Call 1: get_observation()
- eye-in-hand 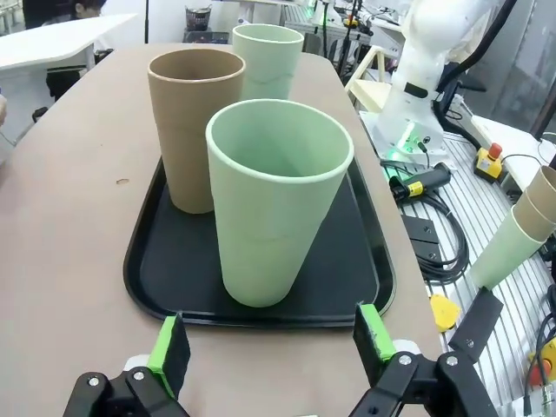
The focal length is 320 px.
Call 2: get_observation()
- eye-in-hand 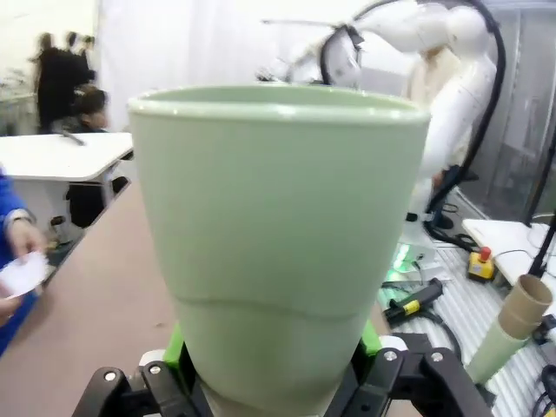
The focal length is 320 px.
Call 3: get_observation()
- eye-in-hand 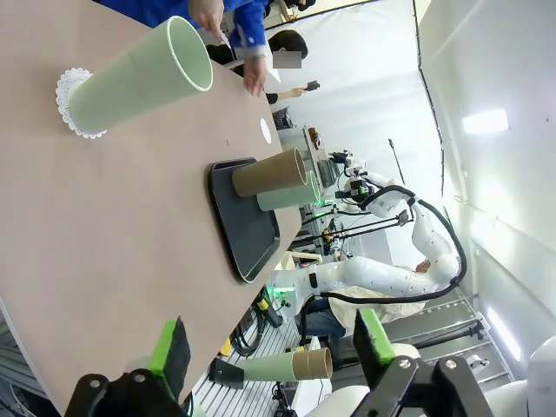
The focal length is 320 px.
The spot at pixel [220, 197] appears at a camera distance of 63cm.
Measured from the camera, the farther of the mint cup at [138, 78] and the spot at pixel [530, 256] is the spot at pixel [530, 256].
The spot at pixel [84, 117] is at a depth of 30cm.
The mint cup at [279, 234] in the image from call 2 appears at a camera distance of 6cm.
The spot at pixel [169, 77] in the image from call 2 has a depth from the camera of 249cm.
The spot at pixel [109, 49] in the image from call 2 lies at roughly 210cm from the camera.
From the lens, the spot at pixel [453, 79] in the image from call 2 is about 63cm away.
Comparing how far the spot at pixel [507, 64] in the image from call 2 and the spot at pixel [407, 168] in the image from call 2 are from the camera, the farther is the spot at pixel [507, 64] in the image from call 2.
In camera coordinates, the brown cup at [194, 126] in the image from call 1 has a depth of 25cm.
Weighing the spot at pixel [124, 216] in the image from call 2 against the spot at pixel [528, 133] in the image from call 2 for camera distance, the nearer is the spot at pixel [124, 216] in the image from call 2.
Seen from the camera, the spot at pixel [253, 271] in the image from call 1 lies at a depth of 22cm.
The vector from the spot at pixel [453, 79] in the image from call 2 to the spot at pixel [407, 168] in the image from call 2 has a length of 77cm.
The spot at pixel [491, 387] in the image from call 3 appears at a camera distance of 229cm.
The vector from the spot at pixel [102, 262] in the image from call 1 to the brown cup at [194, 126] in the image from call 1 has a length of 16cm.
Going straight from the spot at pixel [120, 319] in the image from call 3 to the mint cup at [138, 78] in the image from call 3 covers 26cm.
